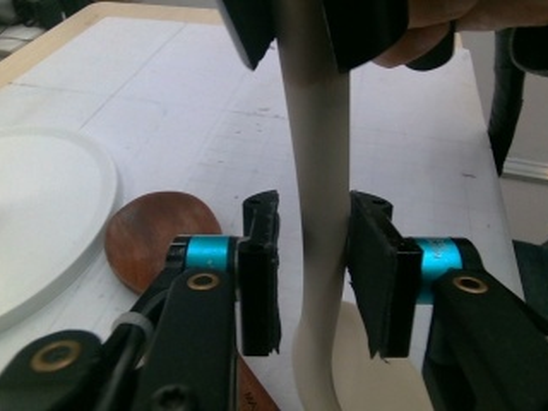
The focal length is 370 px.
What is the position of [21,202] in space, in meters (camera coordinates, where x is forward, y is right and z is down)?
(0.275, -0.187, -0.002)

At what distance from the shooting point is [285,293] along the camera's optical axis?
23.2cm

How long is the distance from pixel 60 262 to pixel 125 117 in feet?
0.579

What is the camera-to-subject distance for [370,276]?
3.29 inches

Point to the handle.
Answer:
(322, 172)

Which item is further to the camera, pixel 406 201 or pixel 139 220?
pixel 406 201

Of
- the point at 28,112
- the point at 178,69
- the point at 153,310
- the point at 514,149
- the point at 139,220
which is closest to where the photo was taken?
the point at 153,310

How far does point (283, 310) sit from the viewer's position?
0.225m

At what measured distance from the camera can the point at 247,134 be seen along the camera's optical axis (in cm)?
34.3

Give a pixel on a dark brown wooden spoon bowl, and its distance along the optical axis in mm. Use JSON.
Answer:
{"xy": [149, 235], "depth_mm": 253}

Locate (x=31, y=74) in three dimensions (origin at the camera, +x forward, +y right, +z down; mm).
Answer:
(426, -278, -151)

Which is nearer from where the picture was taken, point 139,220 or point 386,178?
point 139,220

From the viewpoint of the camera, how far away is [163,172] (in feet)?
1.017

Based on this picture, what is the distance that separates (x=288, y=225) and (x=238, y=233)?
3.6 centimetres

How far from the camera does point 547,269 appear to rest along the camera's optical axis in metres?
0.322

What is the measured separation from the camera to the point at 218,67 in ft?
1.406

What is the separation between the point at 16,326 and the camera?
0.728 ft

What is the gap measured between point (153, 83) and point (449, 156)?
1.024 feet

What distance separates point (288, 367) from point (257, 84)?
29.8 cm
